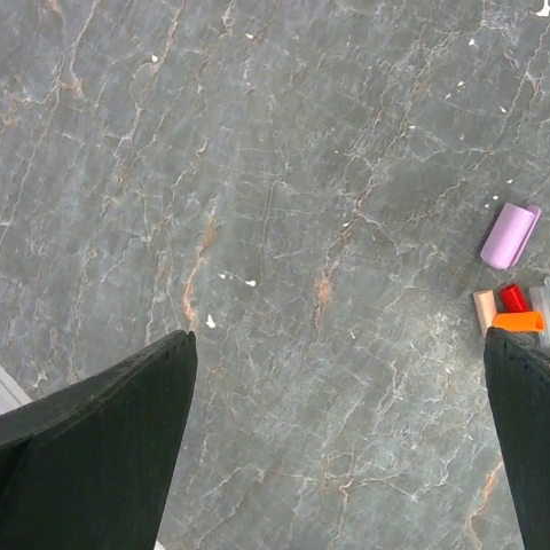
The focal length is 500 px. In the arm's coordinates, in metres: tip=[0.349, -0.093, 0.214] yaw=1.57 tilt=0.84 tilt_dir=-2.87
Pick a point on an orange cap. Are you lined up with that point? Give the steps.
Orange cap: pixel (527, 321)
Spot straight below the gripper: (422, 279)
Offset right in the picture ≈ 0.068 m
Offset up in the picture ≈ -0.023 m
Picture right, in the arm's axes = (cos(yaw), sin(yaw)) = (cos(1.57), sin(1.57)) = (0.001, 1.000)
Picture up, in the arm's axes = (-sin(yaw), cos(yaw)) = (-1.000, 0.001)
Move = offset right * picture right + offset up * picture up = 0.068 * (0.001, 1.000) + (-0.023) * (-1.000, 0.001) = (0.023, 0.068) m
Target = tip + move = (0.349, -0.093) + (0.023, 0.068) = (0.372, -0.025) m
Length of the move = sqrt(0.023^2 + 0.068^2) = 0.072 m
Lined up (within 0.02 m)? 0.072 >= 0.02, so no
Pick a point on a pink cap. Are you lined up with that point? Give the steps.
Pink cap: pixel (517, 220)
Spot straight below the gripper: (422, 279)
Offset right in the picture ≈ 0.060 m
Offset up in the picture ≈ 0.040 m
Picture right, in the arm's axes = (cos(yaw), sin(yaw)) = (cos(1.57), sin(1.57)) = (0.001, 1.000)
Picture up, in the arm's axes = (-sin(yaw), cos(yaw)) = (-1.000, 0.001)
Move = offset right * picture right + offset up * picture up = 0.060 * (0.001, 1.000) + 0.040 * (-1.000, 0.001) = (-0.040, 0.060) m
Target = tip + move = (0.349, -0.093) + (-0.040, 0.060) = (0.309, -0.033) m
Length of the move = sqrt((-0.040)^2 + 0.060^2) = 0.072 m
Lined up (within 0.02 m)? 0.072 >= 0.02, so no
